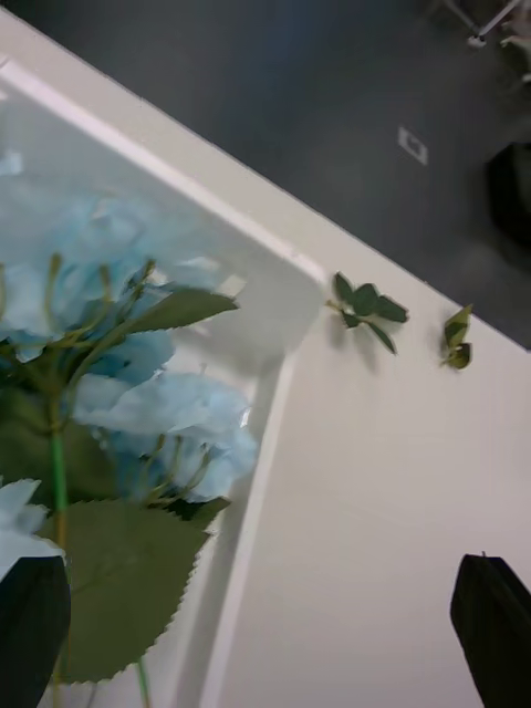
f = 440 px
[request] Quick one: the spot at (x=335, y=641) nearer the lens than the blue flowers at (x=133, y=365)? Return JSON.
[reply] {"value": false}
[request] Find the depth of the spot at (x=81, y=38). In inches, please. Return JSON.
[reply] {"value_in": 54.8}
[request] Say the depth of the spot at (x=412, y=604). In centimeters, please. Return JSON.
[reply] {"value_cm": 41.7}
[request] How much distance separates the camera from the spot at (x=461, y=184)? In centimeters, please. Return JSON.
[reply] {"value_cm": 255.4}
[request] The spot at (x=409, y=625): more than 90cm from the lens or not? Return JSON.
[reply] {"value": false}
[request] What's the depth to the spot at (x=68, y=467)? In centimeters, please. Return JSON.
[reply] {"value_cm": 20.1}
